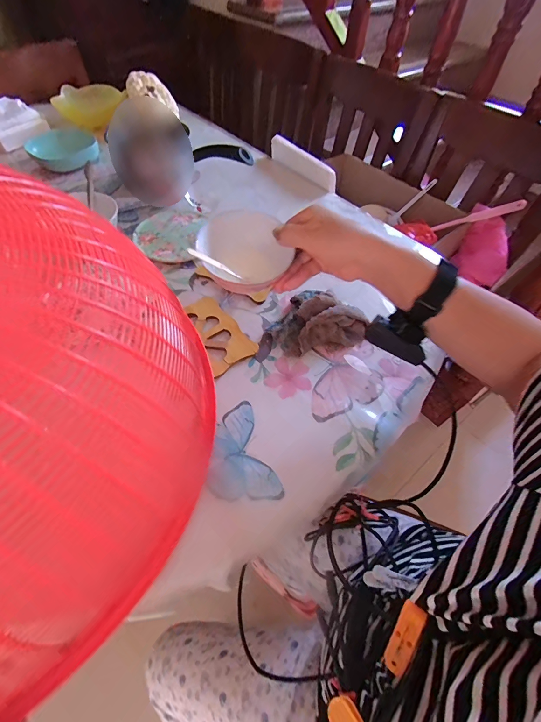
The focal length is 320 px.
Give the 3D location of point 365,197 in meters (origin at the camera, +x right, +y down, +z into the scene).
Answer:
(0.330, -0.563, 1.103)

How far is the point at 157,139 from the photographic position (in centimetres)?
64.9

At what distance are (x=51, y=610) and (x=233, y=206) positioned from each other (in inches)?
26.58

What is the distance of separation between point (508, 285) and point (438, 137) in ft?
1.468

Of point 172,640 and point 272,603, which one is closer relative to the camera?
point 172,640

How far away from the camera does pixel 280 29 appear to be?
1117 millimetres

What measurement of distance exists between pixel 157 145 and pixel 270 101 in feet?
2.660

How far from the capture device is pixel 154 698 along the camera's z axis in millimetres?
507

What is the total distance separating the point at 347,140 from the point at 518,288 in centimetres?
72.6

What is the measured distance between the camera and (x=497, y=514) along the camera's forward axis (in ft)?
0.874

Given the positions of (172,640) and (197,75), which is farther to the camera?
(197,75)

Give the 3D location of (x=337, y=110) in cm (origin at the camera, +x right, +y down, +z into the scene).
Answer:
(22.1, -82.0, 104.8)

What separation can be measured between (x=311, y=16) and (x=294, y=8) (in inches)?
2.75

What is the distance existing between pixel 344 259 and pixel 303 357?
0.558 ft

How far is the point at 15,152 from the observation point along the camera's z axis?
78.2 cm

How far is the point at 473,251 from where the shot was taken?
89.1 centimetres

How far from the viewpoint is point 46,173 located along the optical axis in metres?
0.726

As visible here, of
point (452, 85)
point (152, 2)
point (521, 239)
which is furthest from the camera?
point (152, 2)

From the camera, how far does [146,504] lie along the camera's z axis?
33.7cm

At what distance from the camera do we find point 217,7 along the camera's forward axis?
1227 mm

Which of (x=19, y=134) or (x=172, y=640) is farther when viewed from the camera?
(x=19, y=134)

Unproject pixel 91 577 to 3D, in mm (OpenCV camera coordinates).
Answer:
(-164, 197, 291)

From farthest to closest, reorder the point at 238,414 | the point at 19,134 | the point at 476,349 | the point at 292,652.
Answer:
the point at 19,134, the point at 292,652, the point at 238,414, the point at 476,349
